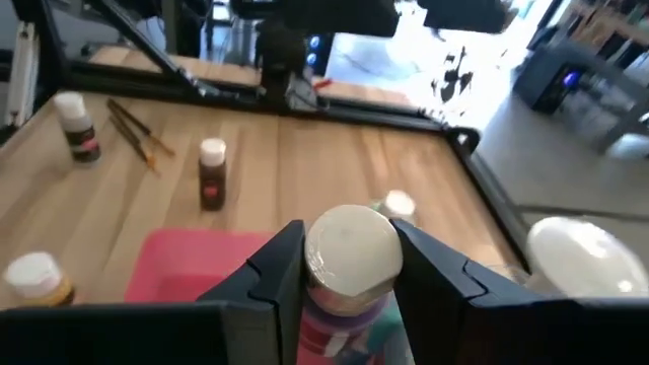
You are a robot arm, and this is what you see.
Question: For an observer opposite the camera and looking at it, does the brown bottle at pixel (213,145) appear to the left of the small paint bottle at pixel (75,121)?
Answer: Yes

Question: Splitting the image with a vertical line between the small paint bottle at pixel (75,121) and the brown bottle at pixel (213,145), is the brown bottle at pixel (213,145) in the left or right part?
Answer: Right

